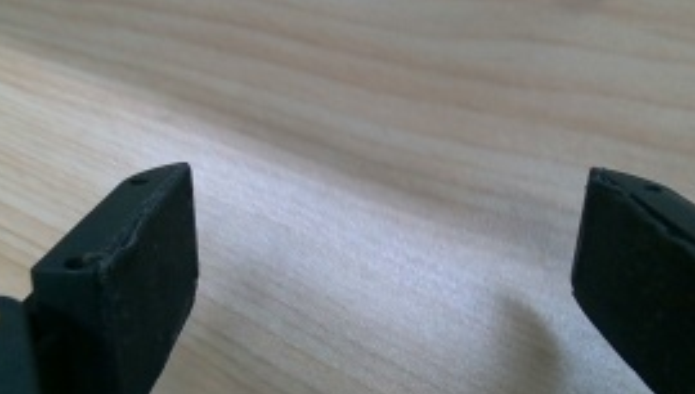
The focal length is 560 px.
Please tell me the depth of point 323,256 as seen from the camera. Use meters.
0.119 m

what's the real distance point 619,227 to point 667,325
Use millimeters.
16 mm

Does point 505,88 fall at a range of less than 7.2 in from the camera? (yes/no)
yes

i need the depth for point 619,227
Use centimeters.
8.4 cm

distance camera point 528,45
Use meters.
0.150 m

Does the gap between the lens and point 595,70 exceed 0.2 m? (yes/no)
no

